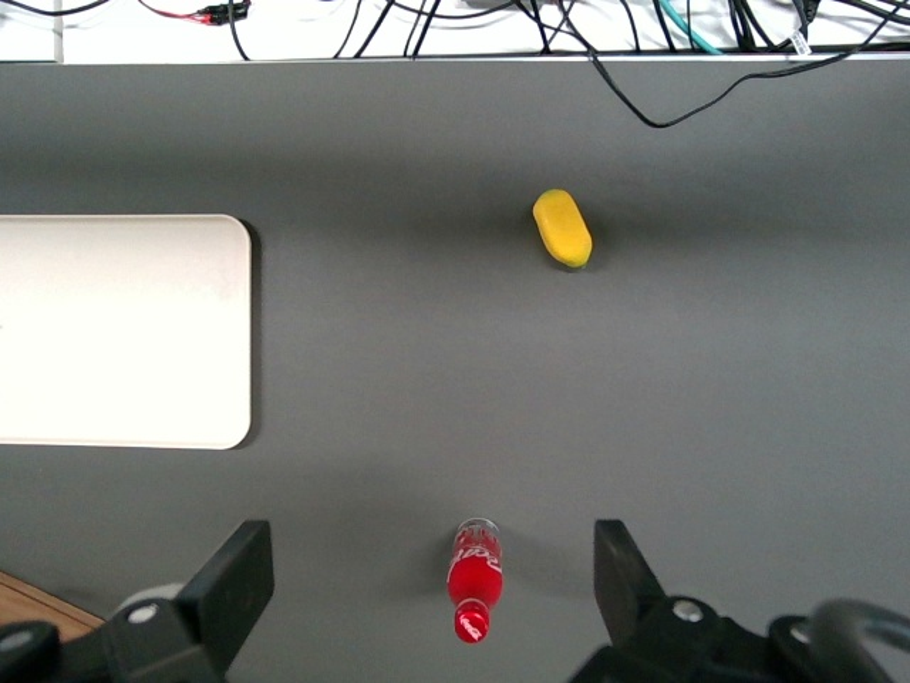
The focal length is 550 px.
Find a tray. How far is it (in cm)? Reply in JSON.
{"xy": [121, 332], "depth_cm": 63.5}
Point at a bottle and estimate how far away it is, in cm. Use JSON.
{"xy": [477, 576], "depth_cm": 48.6}
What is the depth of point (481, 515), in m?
0.62
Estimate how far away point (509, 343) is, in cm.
61.3
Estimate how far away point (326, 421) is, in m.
0.62
